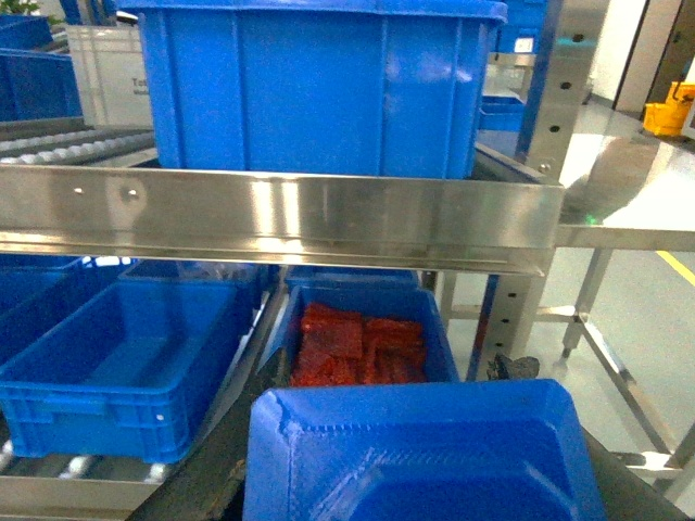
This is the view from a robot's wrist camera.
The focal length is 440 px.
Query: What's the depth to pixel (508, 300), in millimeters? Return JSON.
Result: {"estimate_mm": 667}
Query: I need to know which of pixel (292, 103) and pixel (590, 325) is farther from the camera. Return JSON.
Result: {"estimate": "pixel (590, 325)"}
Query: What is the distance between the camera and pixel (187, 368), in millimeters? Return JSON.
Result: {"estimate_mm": 779}
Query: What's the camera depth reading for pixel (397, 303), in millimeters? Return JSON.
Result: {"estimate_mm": 1108}
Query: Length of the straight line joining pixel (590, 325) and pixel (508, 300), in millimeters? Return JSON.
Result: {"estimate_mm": 959}
